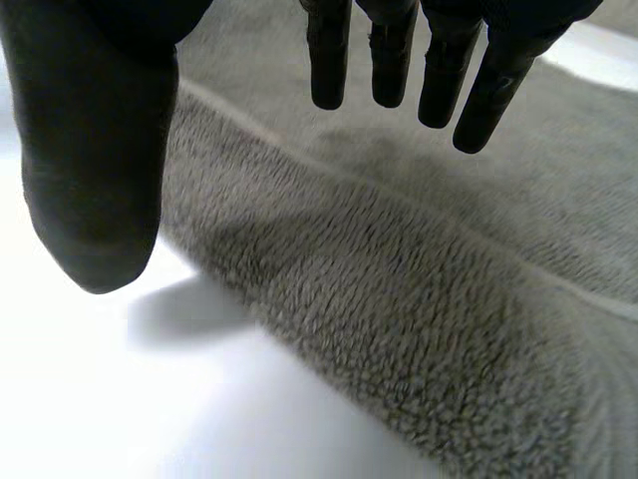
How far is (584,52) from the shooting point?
495 millimetres

